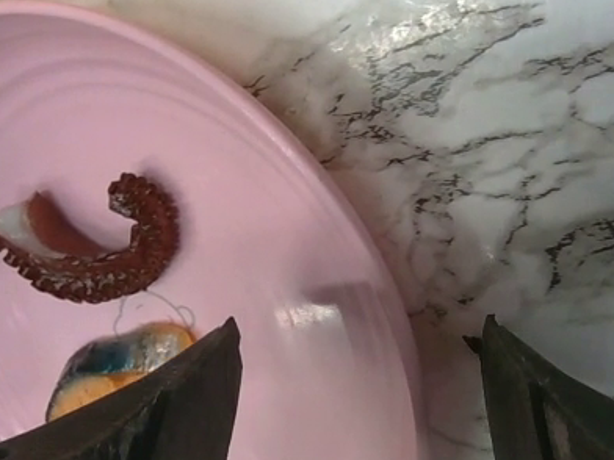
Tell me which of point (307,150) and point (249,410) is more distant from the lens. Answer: point (249,410)
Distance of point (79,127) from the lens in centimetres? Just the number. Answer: 18.3
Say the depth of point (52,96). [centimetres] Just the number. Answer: 18.1
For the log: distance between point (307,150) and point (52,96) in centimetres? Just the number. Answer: 7.9
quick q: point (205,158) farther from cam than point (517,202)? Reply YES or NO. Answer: YES
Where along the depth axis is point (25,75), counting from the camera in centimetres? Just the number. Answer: 17.8
